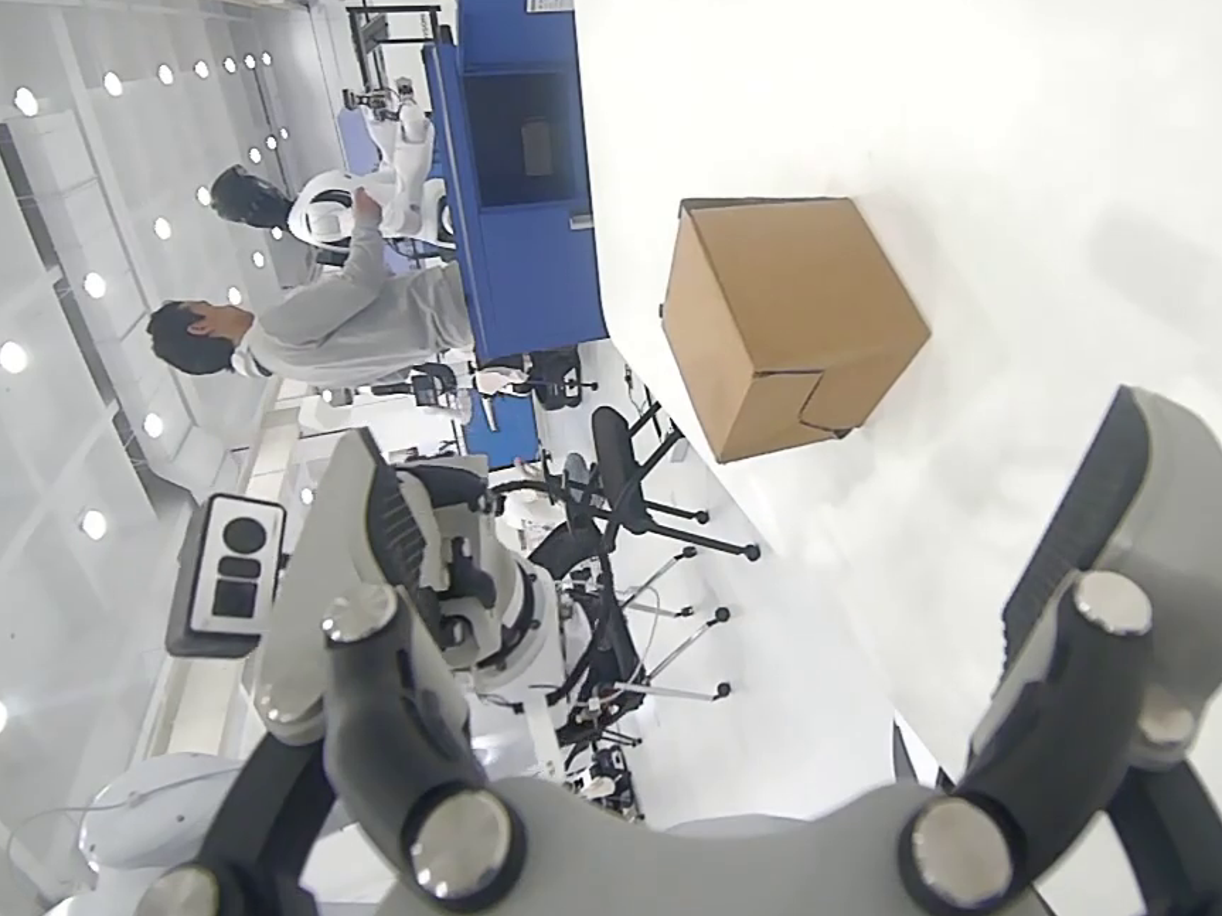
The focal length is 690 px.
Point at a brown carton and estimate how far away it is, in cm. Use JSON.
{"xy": [787, 322], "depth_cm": 26.9}
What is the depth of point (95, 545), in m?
4.563
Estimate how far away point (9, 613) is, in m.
3.799
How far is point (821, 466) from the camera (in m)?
0.382
